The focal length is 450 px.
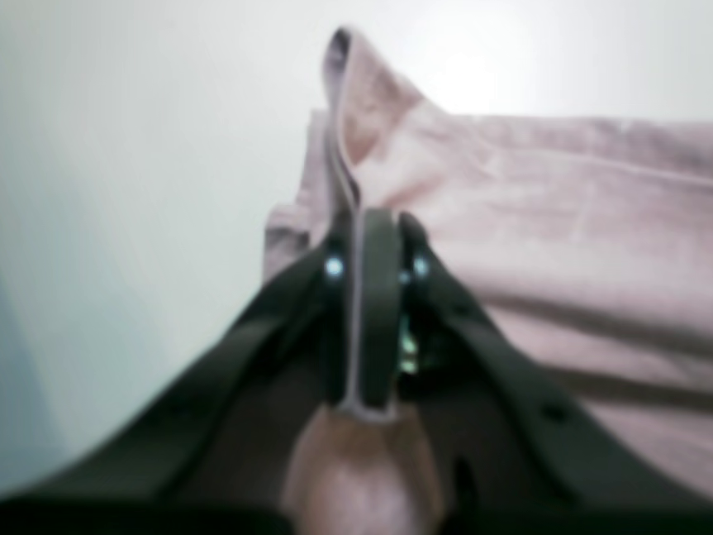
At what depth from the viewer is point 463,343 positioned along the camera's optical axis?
0.08 metres

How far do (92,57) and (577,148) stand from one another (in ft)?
0.67

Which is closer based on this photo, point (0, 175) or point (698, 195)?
point (698, 195)

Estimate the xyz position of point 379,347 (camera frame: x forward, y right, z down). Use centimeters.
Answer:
(9.7, 0.5, 1.7)

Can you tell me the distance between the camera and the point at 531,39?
0.570 feet

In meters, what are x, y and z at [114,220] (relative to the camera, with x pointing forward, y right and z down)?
(0.195, -0.104, -0.020)

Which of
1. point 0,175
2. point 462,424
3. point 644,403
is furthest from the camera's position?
point 0,175

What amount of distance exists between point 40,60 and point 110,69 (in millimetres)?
36

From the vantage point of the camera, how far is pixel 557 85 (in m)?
0.17

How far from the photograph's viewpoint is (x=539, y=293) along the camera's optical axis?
0.472ft

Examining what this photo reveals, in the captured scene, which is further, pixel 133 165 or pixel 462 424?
pixel 133 165

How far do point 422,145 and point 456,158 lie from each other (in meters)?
0.01

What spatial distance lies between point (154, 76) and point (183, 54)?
1.6cm

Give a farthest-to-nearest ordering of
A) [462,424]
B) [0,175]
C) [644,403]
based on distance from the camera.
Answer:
[0,175] > [644,403] > [462,424]

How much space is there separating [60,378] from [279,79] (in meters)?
0.16

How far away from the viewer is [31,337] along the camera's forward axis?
7.73 inches

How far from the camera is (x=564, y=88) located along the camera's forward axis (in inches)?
6.66

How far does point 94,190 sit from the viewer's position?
197mm

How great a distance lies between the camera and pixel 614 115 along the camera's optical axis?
0.16m

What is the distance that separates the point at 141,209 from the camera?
0.19 meters

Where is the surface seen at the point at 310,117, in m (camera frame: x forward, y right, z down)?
(0.182, -0.018, -0.061)

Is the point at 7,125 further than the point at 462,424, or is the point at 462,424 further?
the point at 7,125

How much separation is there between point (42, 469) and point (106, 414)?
0.124 ft
